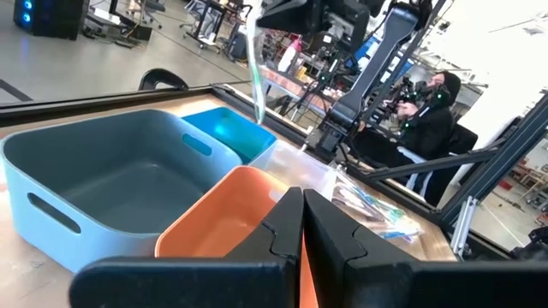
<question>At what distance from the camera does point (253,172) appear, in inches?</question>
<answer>Point (253,172) appears at a camera distance of 13.8 inches.</answer>
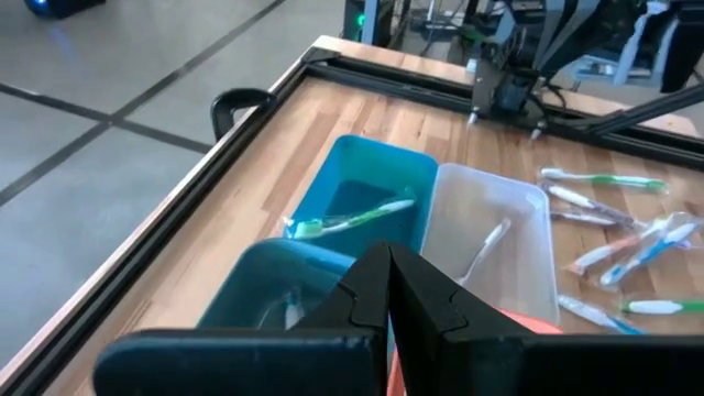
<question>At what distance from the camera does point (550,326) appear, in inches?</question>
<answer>Point (550,326) appears at a camera distance of 11.1 inches.</answer>
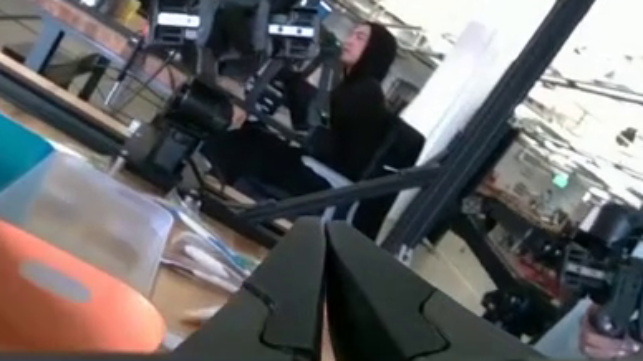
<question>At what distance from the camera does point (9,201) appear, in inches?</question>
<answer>Point (9,201) appears at a camera distance of 15.5 inches.</answer>
